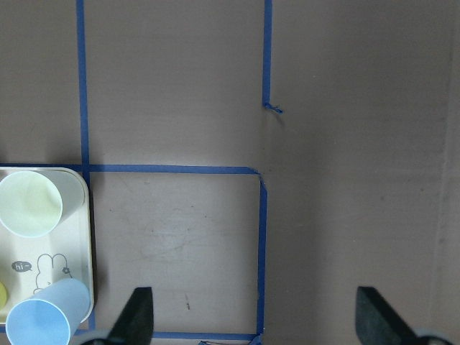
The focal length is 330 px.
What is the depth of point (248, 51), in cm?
42.6
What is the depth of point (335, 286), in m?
0.463
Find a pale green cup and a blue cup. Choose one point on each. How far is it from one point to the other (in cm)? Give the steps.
Pale green cup: at (28, 204), depth ≈ 44.0 cm
Blue cup: at (43, 324), depth ≈ 43.6 cm
Offset across the image ≈ 15.9 cm
Depth offset = 44.0 − 43.6 = 0.4 cm
Total distance = √(offset across the image² + depth offset²) = √(15.9² + 0.4²) = 15.9 cm
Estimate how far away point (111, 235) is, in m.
0.460
